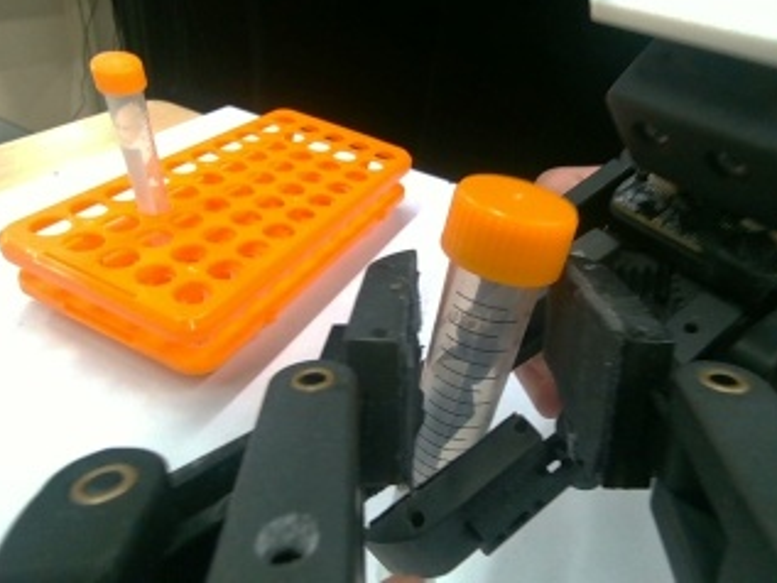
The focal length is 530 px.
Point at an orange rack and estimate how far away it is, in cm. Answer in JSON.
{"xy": [177, 280], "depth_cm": 25.3}
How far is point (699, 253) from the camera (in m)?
0.120
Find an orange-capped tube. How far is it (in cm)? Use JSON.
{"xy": [116, 67], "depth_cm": 23.5}
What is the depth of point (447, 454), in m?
0.112
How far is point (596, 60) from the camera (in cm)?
86.4
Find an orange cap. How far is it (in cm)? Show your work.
Pixel: (511, 229)
Endpoints: (449, 211), (567, 250)
Size in pixels = sqrt((567 - 449)^2 + (250 - 211)^2) = 124 px
True size ≈ 2.2 cm
Depth = focal length * true size / size in pixels = 530 * 2.2 / 124 = 9.4 cm
